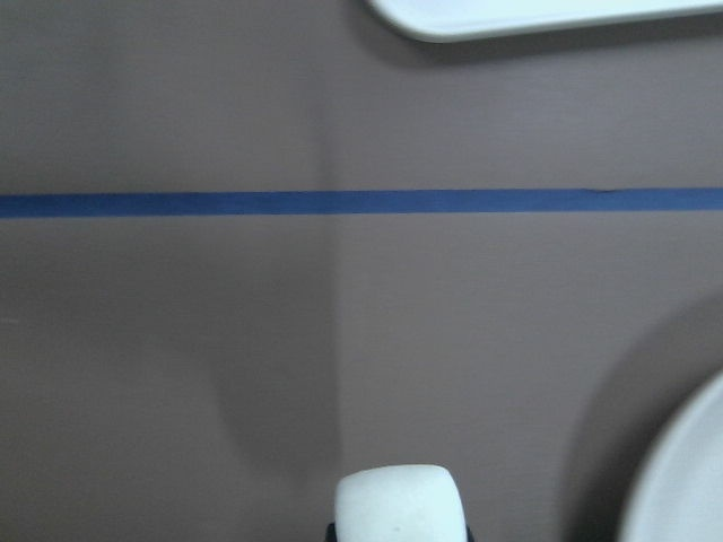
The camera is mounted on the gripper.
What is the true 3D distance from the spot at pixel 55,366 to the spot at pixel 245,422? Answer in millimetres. Around 83 mm.
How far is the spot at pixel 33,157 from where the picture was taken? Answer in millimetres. Roughly 220 mm from the viewpoint.
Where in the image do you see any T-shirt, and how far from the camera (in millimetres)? I can't see the T-shirt here.
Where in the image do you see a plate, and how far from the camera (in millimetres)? 690,479, 219 mm
